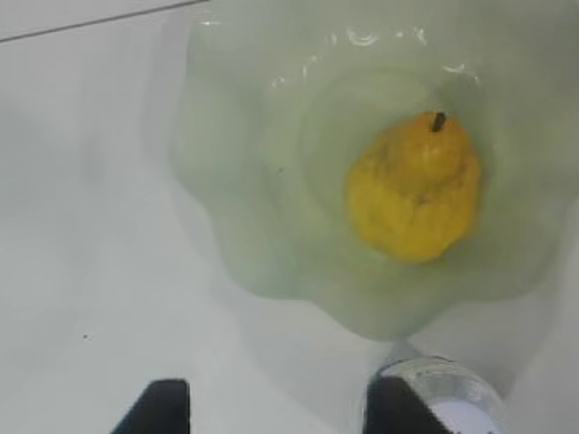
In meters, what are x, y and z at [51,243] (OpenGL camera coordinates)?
(-0.140, -0.015, -0.456)

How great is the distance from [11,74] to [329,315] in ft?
0.823

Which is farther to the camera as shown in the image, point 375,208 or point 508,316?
point 508,316

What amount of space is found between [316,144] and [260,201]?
0.051 m

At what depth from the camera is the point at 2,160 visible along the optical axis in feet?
1.544

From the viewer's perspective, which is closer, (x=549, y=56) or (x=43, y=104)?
(x=549, y=56)

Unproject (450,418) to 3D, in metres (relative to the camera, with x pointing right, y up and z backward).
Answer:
(0.050, -0.062, -0.243)

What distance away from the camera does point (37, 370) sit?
44.1cm

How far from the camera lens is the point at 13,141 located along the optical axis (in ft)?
1.550

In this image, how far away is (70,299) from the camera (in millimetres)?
448

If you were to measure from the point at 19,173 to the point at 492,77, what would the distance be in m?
0.279

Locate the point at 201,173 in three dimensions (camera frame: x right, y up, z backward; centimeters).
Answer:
(-4.6, 2.3, -40.7)

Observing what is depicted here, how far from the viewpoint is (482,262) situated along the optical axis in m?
0.395

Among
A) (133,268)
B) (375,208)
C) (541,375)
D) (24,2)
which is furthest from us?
(24,2)

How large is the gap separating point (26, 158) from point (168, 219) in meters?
0.097

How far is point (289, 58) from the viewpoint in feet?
1.475

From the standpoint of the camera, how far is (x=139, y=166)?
0.461 metres

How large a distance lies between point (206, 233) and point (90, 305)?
0.258 ft

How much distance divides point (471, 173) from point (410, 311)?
0.241 feet

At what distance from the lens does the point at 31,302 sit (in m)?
0.450

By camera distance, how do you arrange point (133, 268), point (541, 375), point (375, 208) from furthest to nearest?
point (133, 268)
point (541, 375)
point (375, 208)

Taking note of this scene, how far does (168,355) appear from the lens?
43.6 centimetres

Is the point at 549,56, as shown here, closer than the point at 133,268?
Yes
